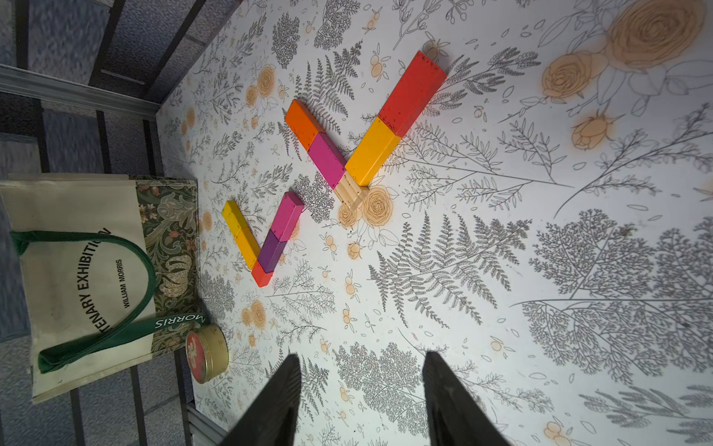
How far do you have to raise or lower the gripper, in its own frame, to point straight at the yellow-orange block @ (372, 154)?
up by 0.034 m
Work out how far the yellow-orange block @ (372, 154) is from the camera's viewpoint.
0.251 m
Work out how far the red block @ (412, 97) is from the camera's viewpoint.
0.223 m
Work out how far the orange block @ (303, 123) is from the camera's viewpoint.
0.304 m
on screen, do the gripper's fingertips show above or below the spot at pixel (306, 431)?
above
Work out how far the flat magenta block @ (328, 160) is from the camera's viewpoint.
0.285 m
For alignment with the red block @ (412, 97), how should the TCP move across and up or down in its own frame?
right by 0.045 m, up by 0.083 m
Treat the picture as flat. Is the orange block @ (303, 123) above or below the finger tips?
above
